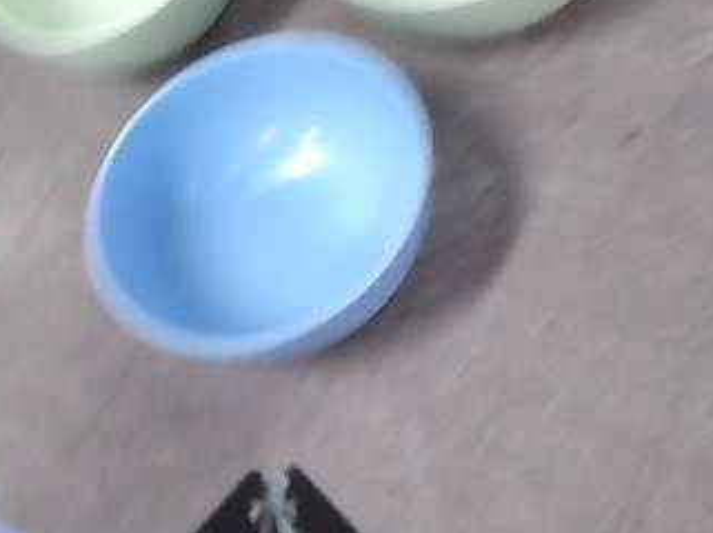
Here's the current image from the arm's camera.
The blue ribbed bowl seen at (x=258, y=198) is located 12.0 in from the end effector's fingertips.
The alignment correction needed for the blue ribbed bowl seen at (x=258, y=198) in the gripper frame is 0.2 in to the left and 1.6 in down.
